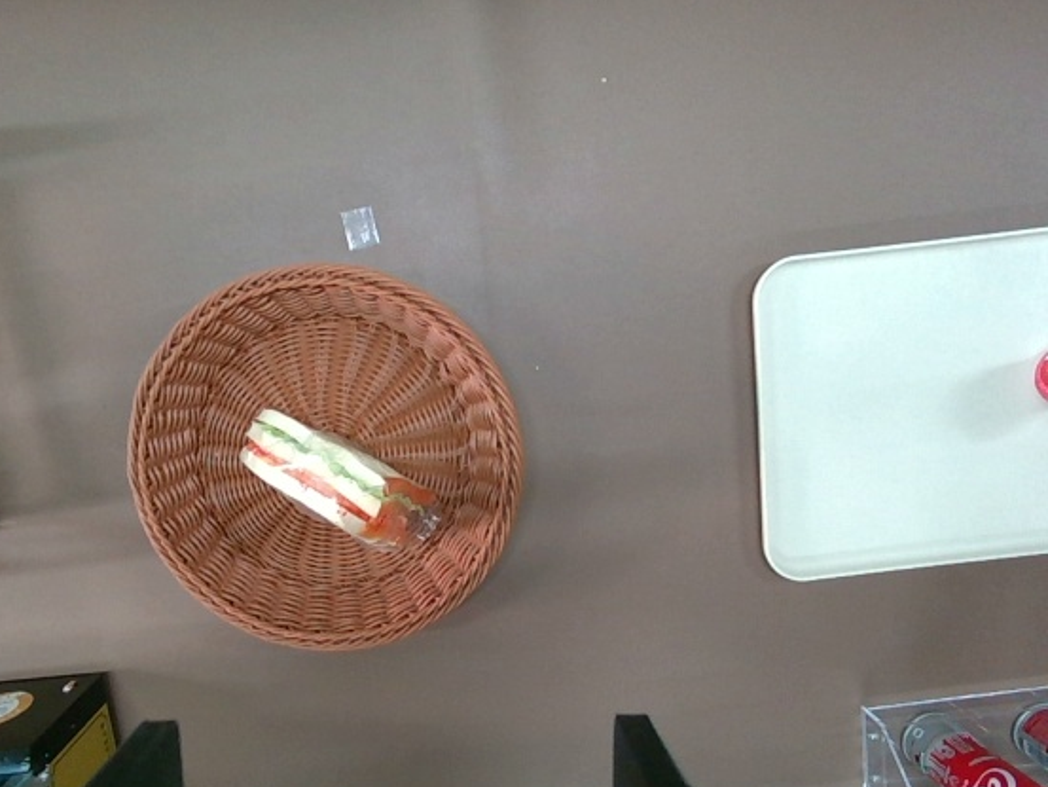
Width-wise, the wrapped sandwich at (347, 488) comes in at 5 cm.
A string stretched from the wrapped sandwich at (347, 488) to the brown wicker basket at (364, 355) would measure 13 cm.
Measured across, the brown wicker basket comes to 29 cm.
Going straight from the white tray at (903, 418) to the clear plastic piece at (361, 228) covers 46 cm.
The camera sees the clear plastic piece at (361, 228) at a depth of 58 cm.
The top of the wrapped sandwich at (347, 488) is 12 cm above the table.
